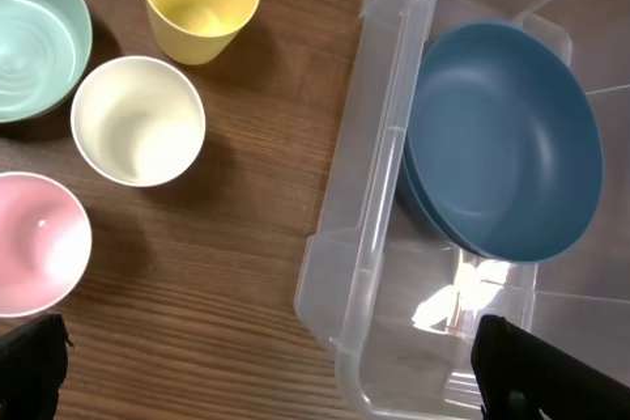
Would the horizontal pixel coordinate of the centre be larger than that of the pink cup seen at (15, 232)?
Yes.
If the robot turns its camera a little to the left, does the pink cup move toward the middle of the view?
Yes.
